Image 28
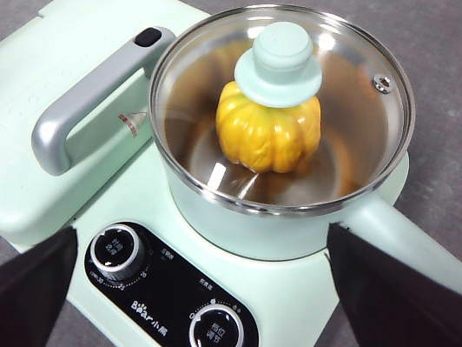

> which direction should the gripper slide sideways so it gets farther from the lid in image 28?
left
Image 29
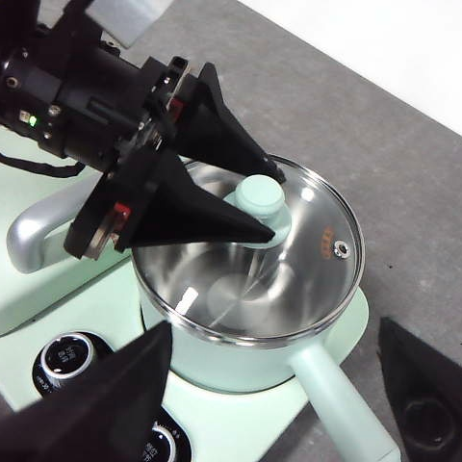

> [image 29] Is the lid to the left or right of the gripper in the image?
right
